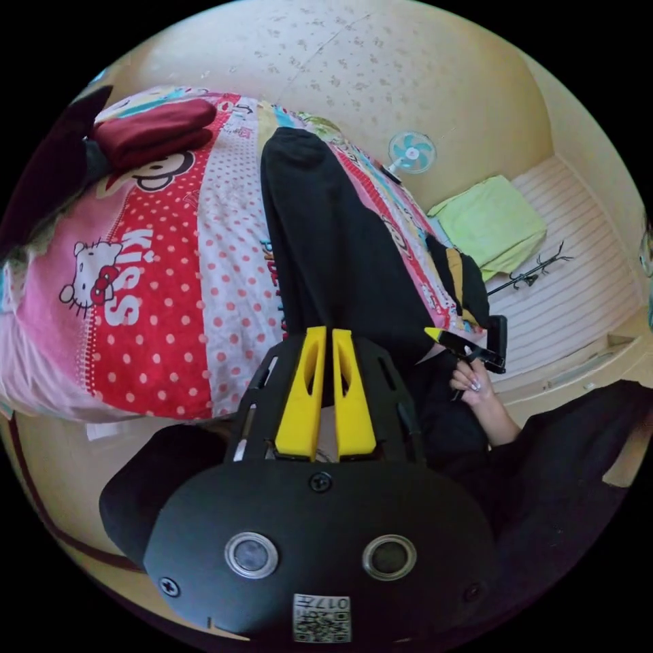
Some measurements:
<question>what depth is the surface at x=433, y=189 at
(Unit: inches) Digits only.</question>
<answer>50.7</answer>
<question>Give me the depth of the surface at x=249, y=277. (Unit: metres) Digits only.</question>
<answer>0.166</answer>
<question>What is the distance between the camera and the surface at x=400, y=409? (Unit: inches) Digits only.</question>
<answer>2.9</answer>
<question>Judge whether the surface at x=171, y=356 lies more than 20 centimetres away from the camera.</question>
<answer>No</answer>
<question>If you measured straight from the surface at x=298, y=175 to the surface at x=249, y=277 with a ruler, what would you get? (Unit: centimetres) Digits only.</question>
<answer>26.7</answer>
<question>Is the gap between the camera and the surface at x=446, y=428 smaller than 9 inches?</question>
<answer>No</answer>
